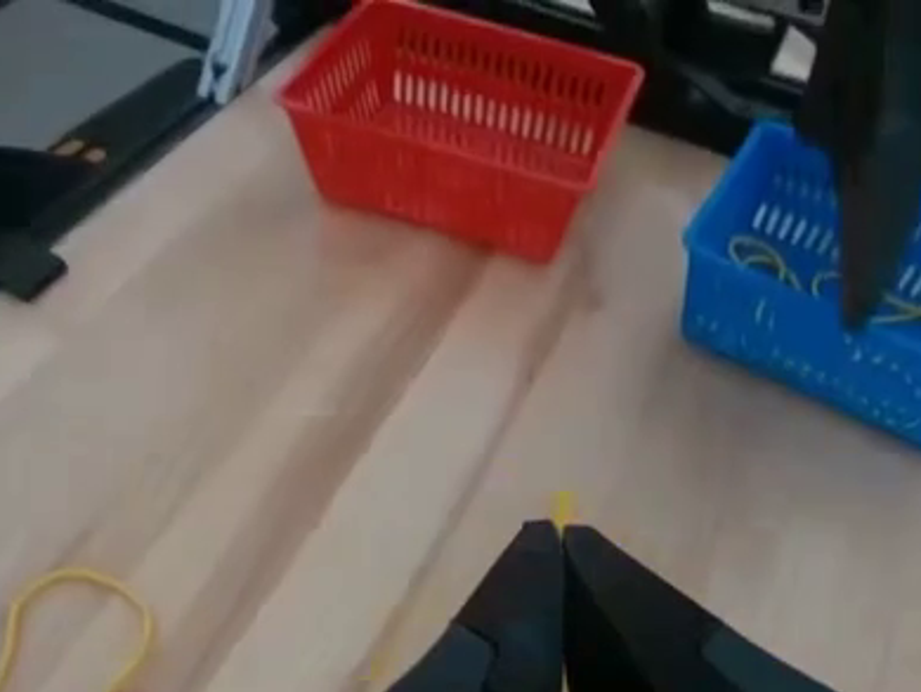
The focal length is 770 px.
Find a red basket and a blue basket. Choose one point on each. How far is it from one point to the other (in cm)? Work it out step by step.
Red basket: pixel (454, 114), depth ≈ 43.0 cm
Blue basket: pixel (763, 320), depth ≈ 31.7 cm
Offset in the image plane ≈ 18.7 cm
Depth offset = 43.0 - 31.7 = 11.3 cm
Total distance = sqrt(offset in the image plane^2 + depth offset^2) = sqrt(18.7^2 + 11.3^2) = 21.8 cm
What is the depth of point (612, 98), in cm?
39.9
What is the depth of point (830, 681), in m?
0.27
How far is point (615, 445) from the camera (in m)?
0.32
